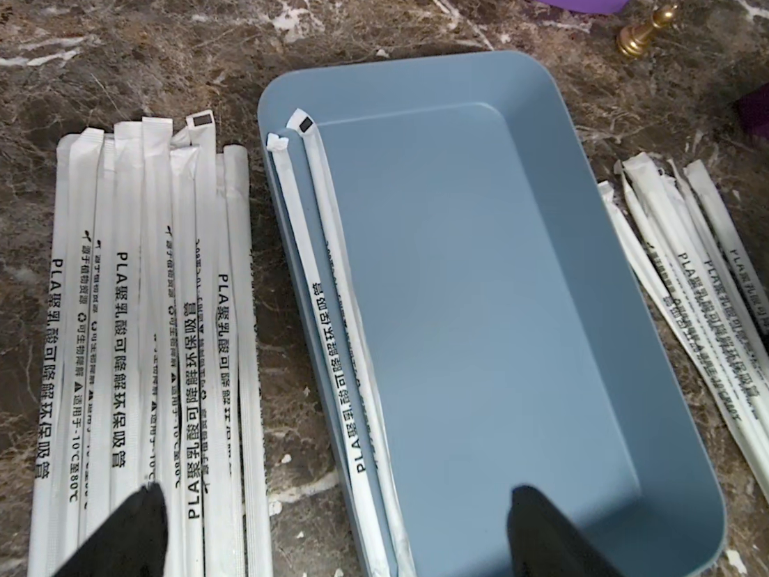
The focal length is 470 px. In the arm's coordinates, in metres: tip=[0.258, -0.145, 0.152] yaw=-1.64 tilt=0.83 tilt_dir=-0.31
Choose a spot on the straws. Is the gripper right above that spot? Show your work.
Straws: pixel (133, 343)
Going straight down, the gripper lands at: (252, 456)
Gap right in the picture ~ -0.058 m
Gap up in the picture ~ 0.047 m
Picture right, in the arm's axes = (cos(yaw), sin(yaw)) = (cos(-1.64), sin(-1.64)) = (-0.069, -0.998)
Picture up, in the arm's axes = (-sin(yaw), cos(yaw)) = (0.998, -0.069)
Move = gap right * picture right + gap up * picture up = -0.058 * (-0.069, -0.998) + 0.047 * (0.998, -0.069) = (0.051, 0.055) m
Target = tip + move = (0.258, -0.145) + (0.051, 0.055) = (0.309, -0.090) m
Distance to move = sqrt(0.051**2 + 0.055**2) = 0.075 m
Lined up (within 0.02 m)? 0.075 >= 0.02, so no
